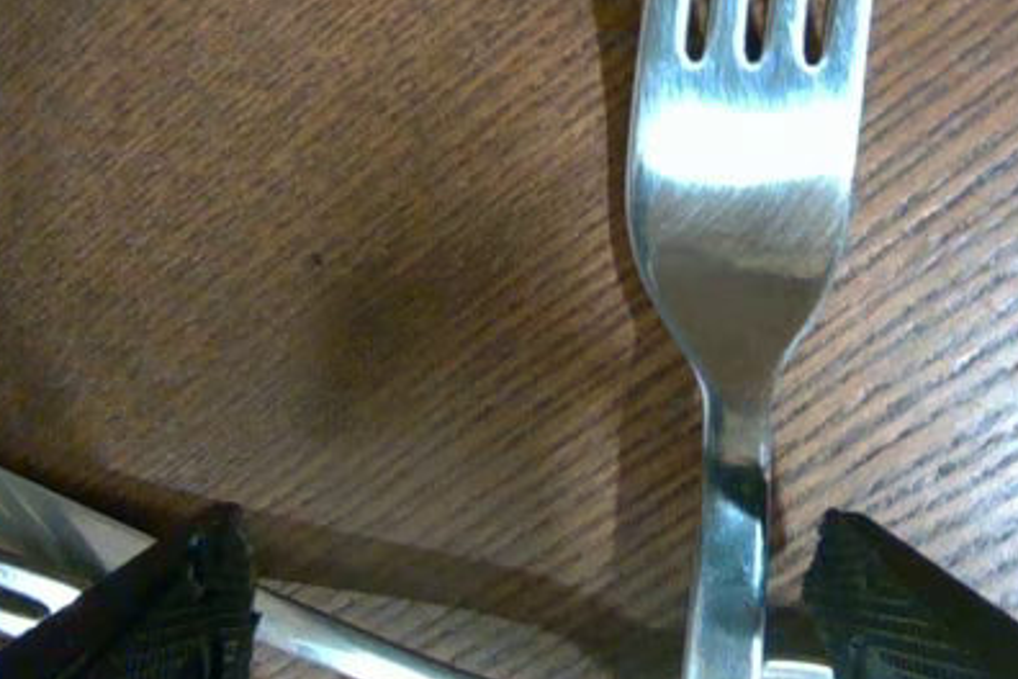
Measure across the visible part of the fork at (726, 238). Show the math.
Real span ≈ 2.5 cm
Edges: (631, 227), (838, 251)
Span in pixels = √((838 − 631)² + (251 − 227)²) = 208 px
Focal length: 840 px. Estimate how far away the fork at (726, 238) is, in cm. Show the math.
Depth = focal length × real span ÷ span in pixels = 840 × 2.5 ÷ 208 = 10.1 cm
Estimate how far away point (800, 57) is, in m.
0.097
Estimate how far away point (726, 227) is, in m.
0.099
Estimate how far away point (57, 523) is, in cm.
11.3
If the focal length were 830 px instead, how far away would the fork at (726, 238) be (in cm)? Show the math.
Depth = focal length × real span ÷ span in pixels = 830 × 2.5 ÷ 208 = 10.0 cm
